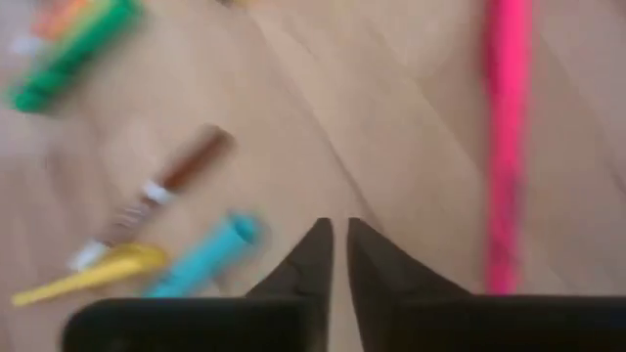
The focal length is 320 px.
Input: please estimate depth for the spot at pixel x=89, y=126
Output: 21.5 centimeters.
Input: What's the depth to the spot at pixel x=198, y=207?
Output: 17.7 centimeters.
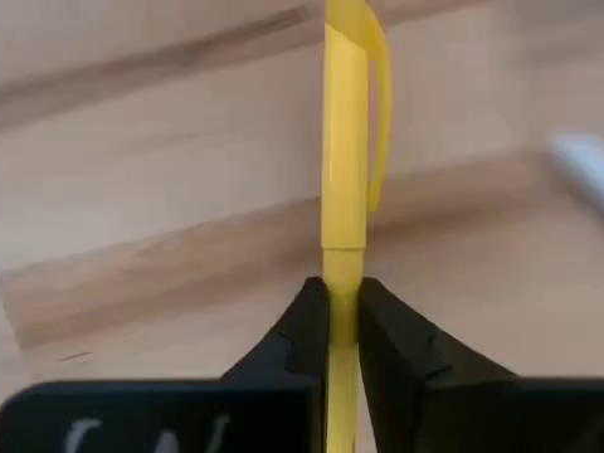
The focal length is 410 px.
Input: please estimate depth for the spot at pixel x=590, y=374
Output: 13.1 centimeters.
Input: What's the depth to the spot at pixel x=235, y=191?
Output: 12.7 centimeters.
